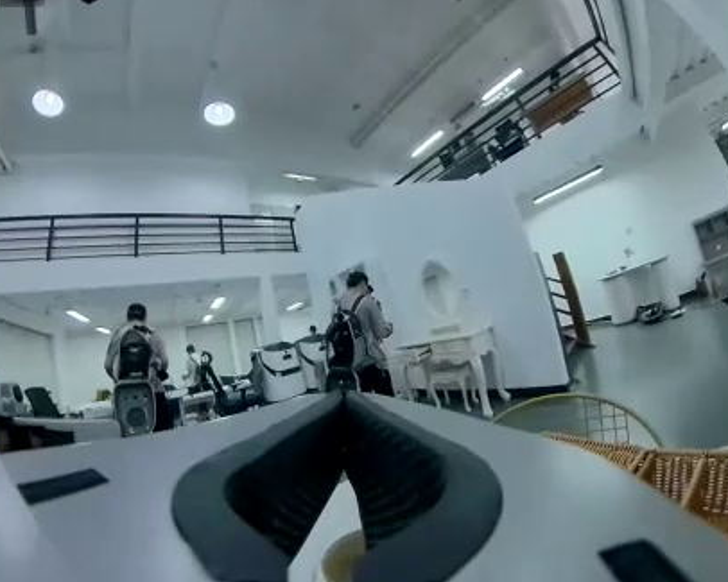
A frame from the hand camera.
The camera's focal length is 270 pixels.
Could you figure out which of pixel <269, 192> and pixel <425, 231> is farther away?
pixel <269, 192>
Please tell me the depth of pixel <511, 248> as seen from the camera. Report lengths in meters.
2.33m
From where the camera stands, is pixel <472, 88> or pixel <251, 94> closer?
pixel <251, 94>
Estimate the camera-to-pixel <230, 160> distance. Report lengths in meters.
4.89m
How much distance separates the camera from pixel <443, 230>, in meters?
2.82m
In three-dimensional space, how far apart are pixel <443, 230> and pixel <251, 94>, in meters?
4.29m
